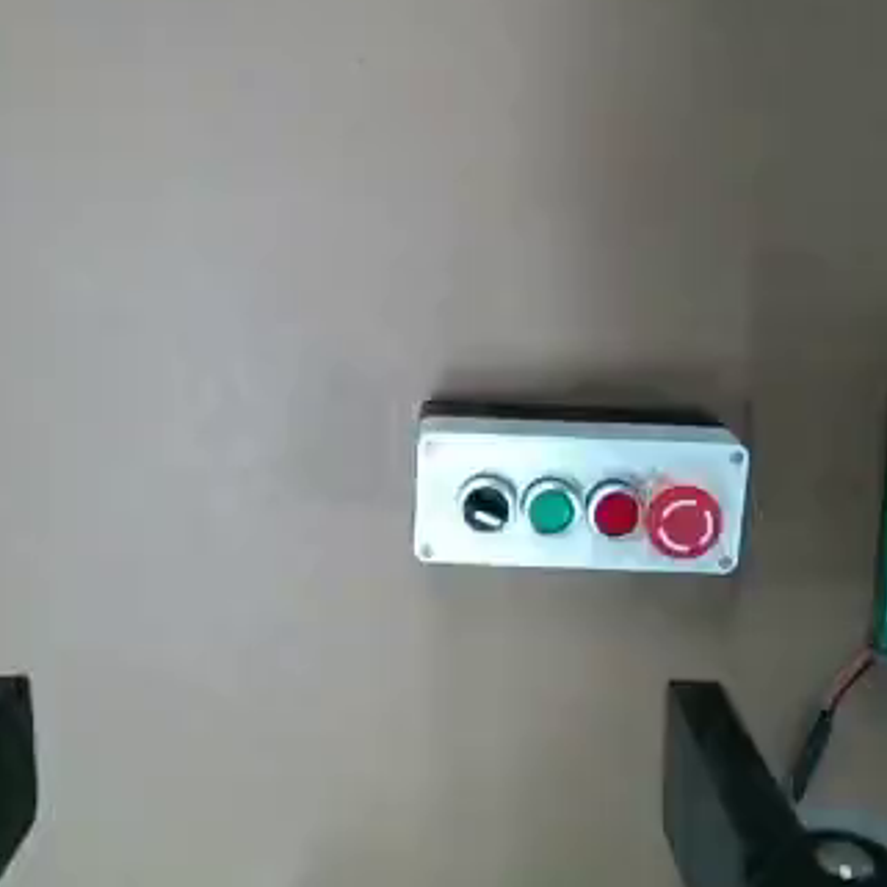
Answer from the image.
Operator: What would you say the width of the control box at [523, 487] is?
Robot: 0.08 m or so.
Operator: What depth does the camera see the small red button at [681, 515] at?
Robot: That's 0.54 m.
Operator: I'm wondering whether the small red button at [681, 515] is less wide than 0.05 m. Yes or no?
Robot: yes
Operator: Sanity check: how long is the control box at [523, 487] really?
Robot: Roughly 0.17 m at its longest.
